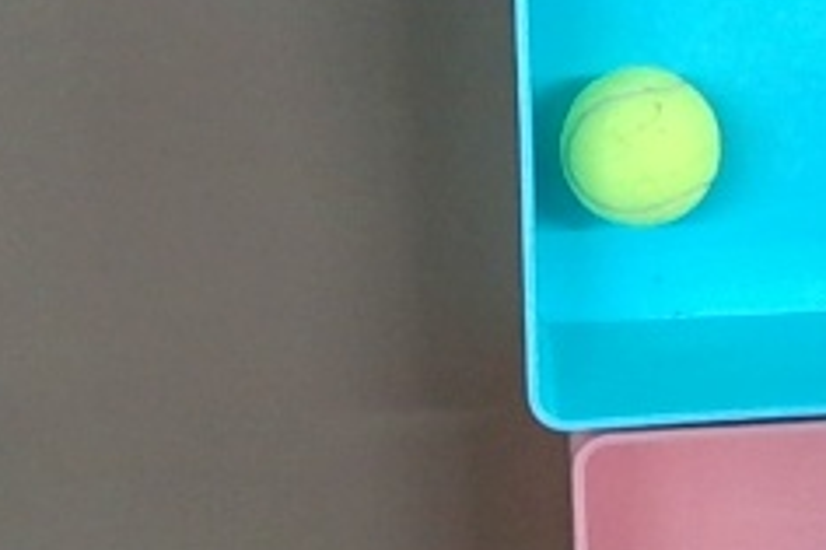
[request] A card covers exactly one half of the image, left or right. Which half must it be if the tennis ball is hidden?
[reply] Right.
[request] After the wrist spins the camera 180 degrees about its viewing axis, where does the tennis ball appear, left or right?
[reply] Left.
